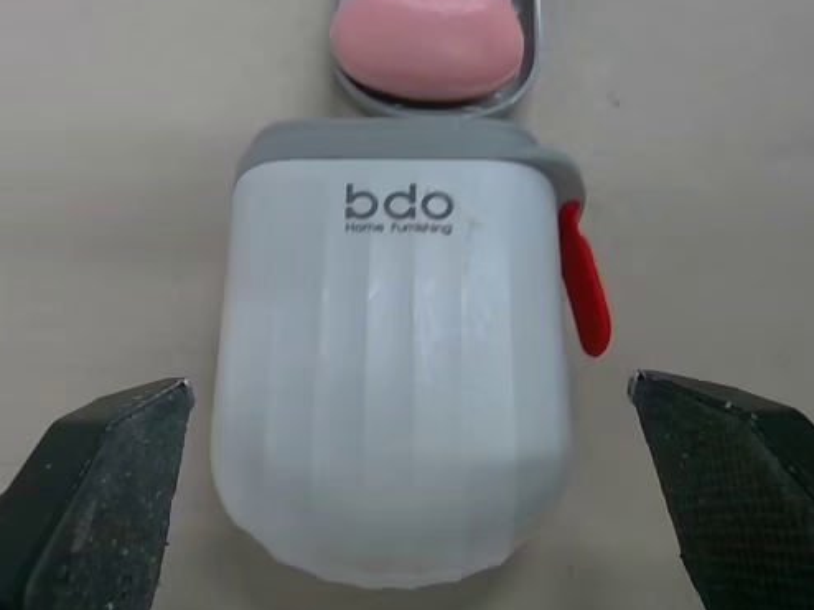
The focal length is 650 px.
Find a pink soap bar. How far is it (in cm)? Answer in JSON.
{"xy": [427, 32], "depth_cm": 15.2}
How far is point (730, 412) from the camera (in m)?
0.08
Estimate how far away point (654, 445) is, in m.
0.10
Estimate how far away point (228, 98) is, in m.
0.18
